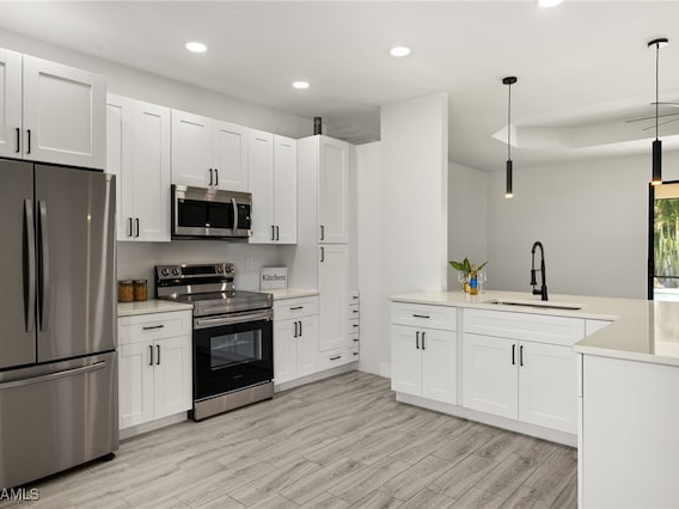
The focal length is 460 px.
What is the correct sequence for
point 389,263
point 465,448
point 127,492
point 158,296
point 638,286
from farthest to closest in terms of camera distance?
1. point 638,286
2. point 389,263
3. point 158,296
4. point 465,448
5. point 127,492

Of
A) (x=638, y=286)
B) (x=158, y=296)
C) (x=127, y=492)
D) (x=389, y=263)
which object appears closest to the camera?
(x=127, y=492)

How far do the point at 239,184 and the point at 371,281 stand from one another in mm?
1730

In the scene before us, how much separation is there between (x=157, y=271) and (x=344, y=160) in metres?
2.21

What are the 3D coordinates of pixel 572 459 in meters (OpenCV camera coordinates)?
(1.46, 1.29, 2.88)

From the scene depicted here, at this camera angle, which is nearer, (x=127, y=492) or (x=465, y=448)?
(x=127, y=492)

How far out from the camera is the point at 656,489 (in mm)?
1548

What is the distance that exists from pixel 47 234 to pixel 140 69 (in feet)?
6.04

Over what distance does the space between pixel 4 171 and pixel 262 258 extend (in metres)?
2.58

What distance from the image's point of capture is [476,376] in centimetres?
345

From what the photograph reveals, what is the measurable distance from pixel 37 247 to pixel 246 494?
1.77m

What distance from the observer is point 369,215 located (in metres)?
4.94

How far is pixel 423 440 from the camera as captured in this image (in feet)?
10.4

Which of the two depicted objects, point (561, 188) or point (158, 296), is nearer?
point (158, 296)

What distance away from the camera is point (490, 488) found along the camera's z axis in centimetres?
254

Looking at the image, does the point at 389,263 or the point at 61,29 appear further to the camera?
the point at 389,263

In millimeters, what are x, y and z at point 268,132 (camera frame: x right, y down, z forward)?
(-742, -1280, 4797)

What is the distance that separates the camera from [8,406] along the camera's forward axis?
7.94 ft

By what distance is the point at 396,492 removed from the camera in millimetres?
2484

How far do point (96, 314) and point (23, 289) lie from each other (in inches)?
16.7

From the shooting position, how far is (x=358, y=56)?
11.3ft

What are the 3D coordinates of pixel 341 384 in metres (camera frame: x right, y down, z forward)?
(0.02, 1.27, 4.51)

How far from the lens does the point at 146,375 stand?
3194 mm
